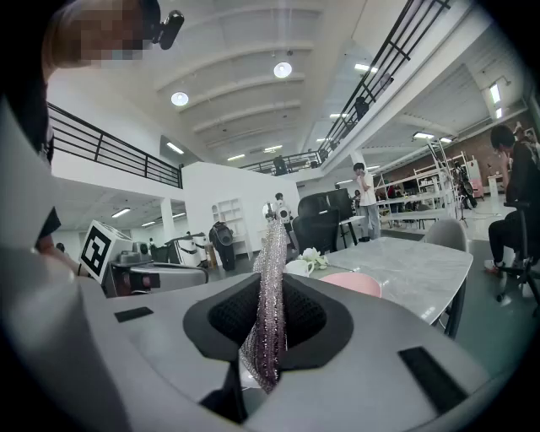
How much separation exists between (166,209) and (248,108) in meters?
4.572

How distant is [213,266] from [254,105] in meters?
5.713

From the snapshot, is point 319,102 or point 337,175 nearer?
point 319,102

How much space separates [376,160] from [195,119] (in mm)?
7103

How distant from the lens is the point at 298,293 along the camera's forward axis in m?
0.075

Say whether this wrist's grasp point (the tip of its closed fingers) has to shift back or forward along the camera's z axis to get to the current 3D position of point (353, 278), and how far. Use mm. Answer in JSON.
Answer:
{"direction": "forward", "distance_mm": 319}

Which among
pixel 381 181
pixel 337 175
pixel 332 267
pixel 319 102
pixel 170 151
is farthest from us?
pixel 337 175

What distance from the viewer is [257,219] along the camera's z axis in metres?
3.942

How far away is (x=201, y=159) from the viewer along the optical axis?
16.411ft

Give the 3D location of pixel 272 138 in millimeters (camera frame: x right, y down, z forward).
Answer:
(35, -3370, 5425)

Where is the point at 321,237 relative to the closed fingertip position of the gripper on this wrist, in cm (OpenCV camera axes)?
(45.5, 17.6, 99.6)

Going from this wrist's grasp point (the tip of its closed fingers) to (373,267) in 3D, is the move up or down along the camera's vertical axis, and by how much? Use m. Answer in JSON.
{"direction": "down", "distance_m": 0.199}

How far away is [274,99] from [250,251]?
17.630 ft

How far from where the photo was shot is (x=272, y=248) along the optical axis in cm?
11.2

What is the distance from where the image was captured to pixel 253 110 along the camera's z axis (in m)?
4.132

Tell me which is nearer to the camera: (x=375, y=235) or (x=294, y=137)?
(x=375, y=235)

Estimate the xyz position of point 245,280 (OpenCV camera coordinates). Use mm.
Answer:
(-19, 50, 86)

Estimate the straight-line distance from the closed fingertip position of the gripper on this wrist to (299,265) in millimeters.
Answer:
562

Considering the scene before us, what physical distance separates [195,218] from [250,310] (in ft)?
14.947

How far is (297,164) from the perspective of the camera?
551.2 cm

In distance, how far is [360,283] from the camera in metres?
0.390

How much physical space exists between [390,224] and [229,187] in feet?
15.950

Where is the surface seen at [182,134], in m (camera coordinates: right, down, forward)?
(-3.454, -3.024, 3.962)

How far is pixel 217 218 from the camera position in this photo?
3.900m

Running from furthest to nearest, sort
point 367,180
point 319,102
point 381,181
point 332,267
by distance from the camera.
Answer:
point 319,102 > point 381,181 > point 367,180 > point 332,267

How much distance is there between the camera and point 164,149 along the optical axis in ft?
11.887
